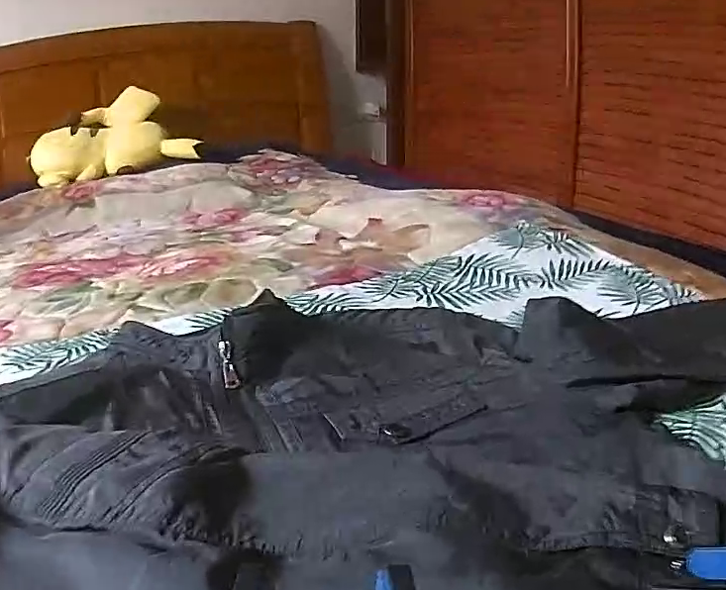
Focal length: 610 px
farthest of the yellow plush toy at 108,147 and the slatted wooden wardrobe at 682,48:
yellow plush toy
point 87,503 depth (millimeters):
298
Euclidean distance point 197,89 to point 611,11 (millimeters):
1241
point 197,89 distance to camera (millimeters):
1775
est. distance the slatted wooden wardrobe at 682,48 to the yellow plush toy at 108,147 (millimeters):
1375
